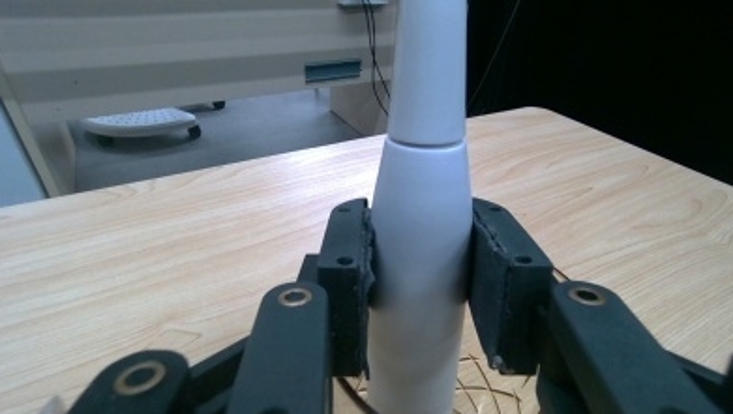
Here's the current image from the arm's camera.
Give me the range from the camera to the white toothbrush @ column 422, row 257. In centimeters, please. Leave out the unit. 9
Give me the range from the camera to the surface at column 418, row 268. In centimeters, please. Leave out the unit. 9
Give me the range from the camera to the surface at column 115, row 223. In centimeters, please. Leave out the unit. 30
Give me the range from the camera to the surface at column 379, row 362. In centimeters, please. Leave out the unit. 11
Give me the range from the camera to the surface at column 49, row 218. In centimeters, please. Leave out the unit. 30
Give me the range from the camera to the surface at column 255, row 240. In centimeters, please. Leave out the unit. 29
